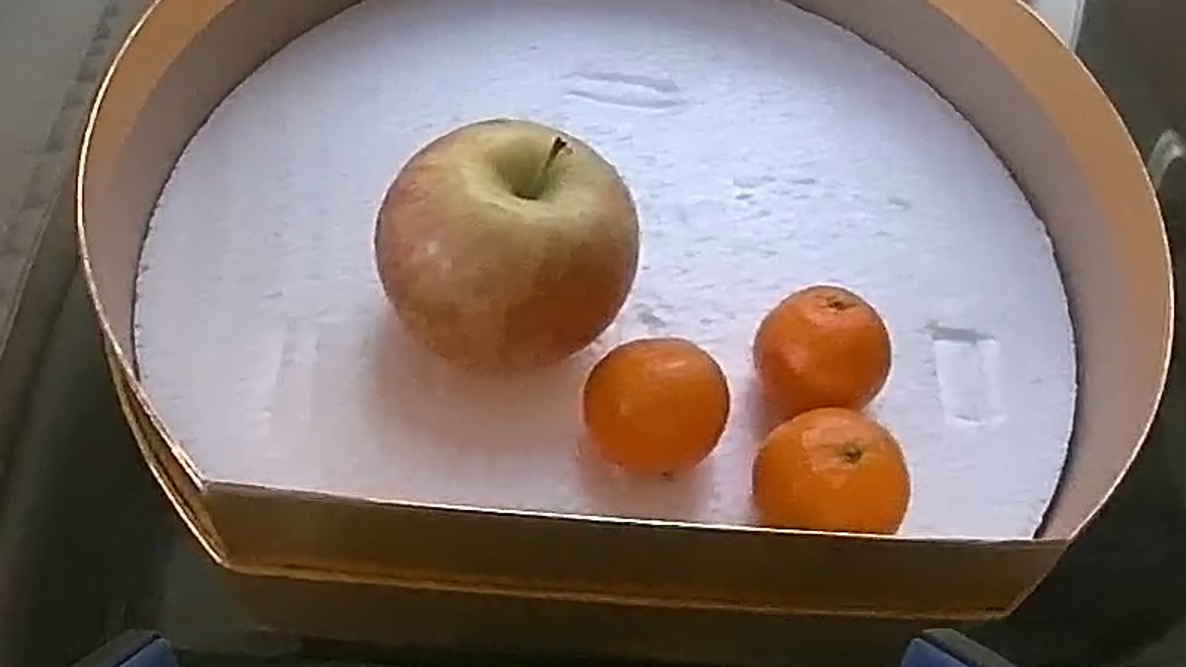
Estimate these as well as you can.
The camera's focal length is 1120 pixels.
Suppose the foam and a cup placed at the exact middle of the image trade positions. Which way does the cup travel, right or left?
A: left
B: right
B
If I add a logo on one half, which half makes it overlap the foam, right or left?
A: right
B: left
A
